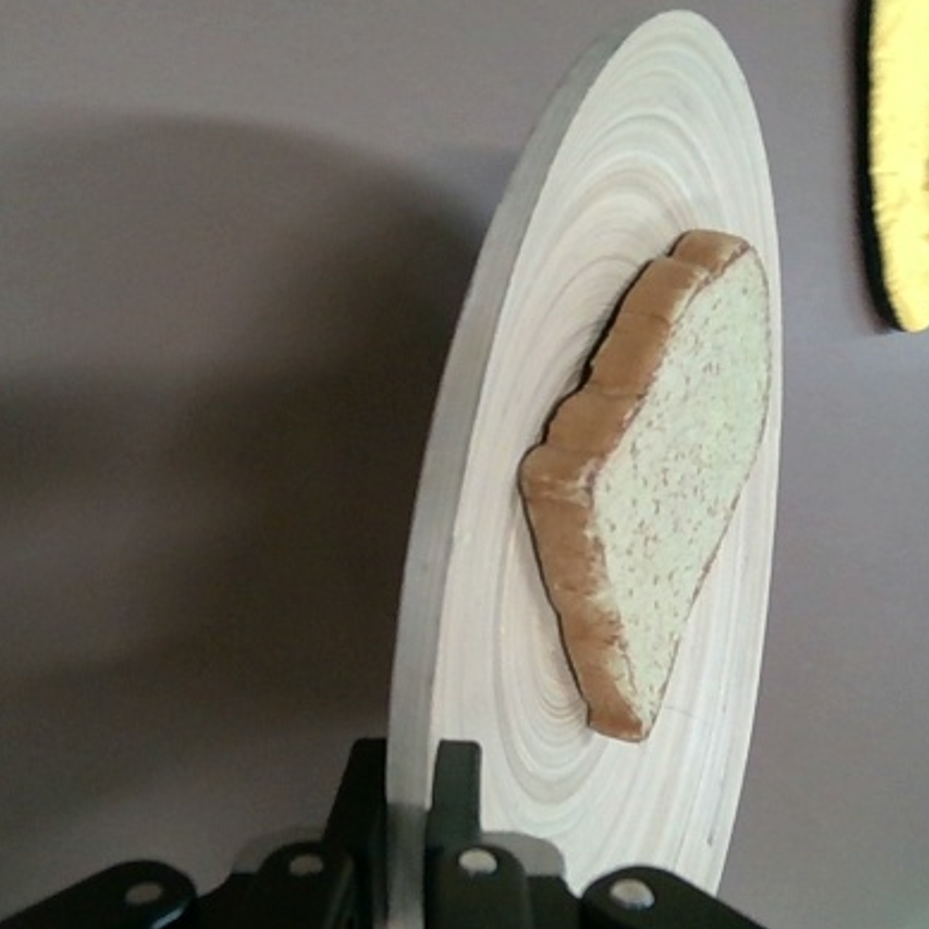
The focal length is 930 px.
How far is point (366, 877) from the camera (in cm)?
12.9
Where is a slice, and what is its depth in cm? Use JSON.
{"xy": [631, 483], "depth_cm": 23.7}
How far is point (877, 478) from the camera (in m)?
0.580
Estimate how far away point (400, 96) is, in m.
0.312
